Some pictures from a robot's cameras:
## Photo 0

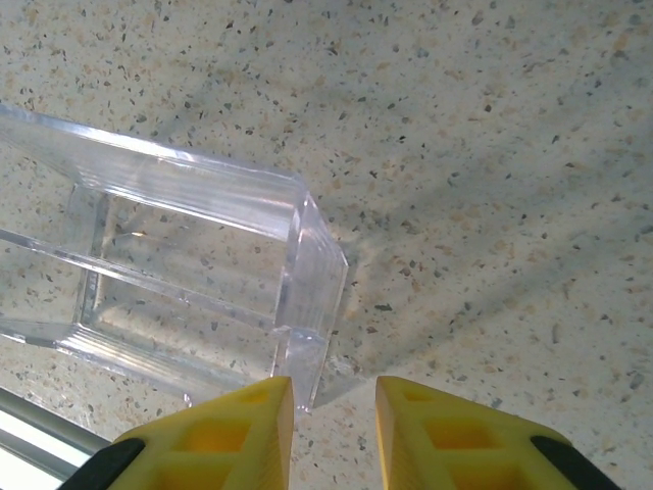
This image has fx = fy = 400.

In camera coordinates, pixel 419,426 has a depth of 6.7cm.
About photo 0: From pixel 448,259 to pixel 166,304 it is 10.8cm.
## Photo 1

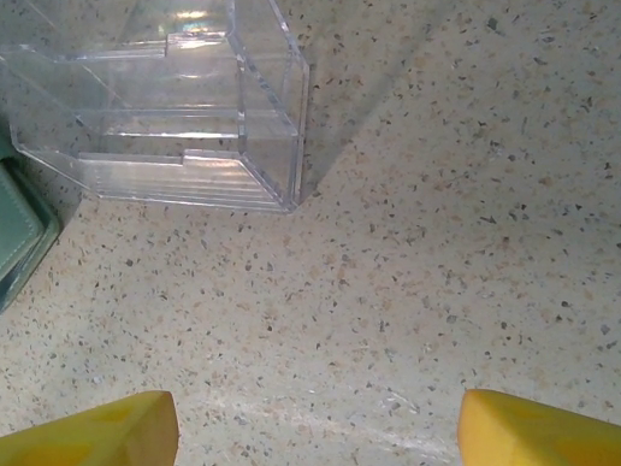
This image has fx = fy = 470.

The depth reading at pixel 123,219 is 22.1cm.
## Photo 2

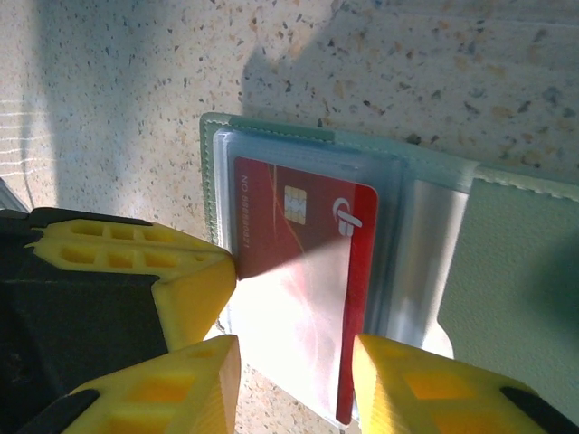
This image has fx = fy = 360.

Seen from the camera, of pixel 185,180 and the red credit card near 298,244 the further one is pixel 185,180.
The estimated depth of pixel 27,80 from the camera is 29.0cm.
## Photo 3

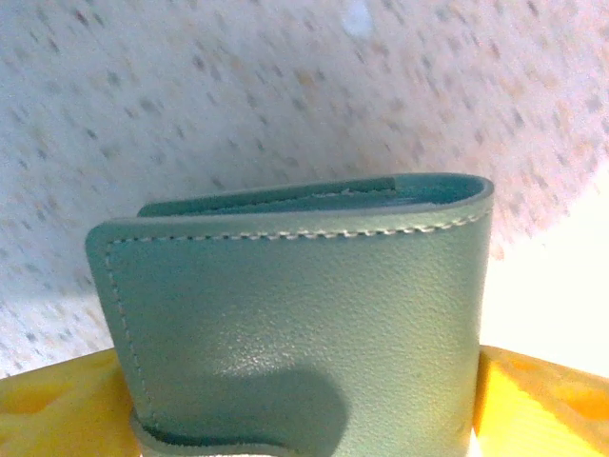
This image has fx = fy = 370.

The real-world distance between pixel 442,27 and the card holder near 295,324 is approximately 8.0cm.
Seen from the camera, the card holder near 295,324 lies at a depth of 6.2cm.
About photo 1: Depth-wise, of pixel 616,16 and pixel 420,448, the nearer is pixel 616,16.
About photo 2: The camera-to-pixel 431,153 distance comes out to 9.1cm.
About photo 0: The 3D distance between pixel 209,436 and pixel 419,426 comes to 3.7cm.
